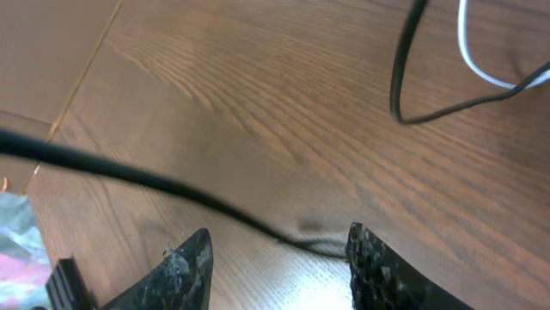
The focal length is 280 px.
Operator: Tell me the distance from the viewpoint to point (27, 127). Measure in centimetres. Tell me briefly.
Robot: Close to 71.3 centimeters.
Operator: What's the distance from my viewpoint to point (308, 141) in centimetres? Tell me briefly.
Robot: Somewhere near 32.0 centimeters.
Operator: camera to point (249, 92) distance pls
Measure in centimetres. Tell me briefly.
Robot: The depth is 38.9 centimeters.
